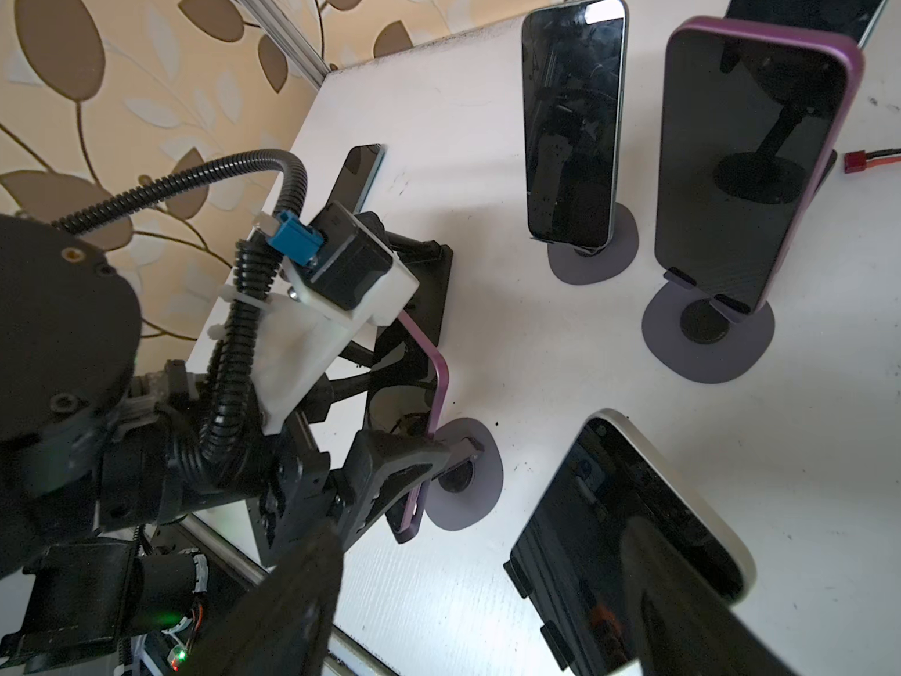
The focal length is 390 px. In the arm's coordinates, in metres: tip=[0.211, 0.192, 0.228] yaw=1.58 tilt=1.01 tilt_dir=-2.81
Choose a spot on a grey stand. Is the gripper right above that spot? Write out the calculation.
Grey stand: pixel (725, 348)
Where the gripper would land: (578, 538)
Gap right in the image ≈ 0.090 m
Gap up in the image ≈ 0.115 m
Image right, in the arm's axes = (cos(yaw), sin(yaw)) = (cos(1.58), sin(1.58)) = (-0.009, 1.000)
Image up, in the arm's axes = (-sin(yaw), cos(yaw)) = (-1.000, -0.009)
Move = gap right × image right + gap up × image up = 0.090 × (-0.009, 1.000) + 0.115 × (-1.000, -0.009) = (-0.116, 0.089) m
New position = tip + move = (0.211, 0.192) + (-0.116, 0.089) = (0.095, 0.281) m
Length of the move = √((-0.116)² + 0.089²) = 0.146 m
Lined up (within 0.02 m)? 0.146 ≥ 0.02, so no
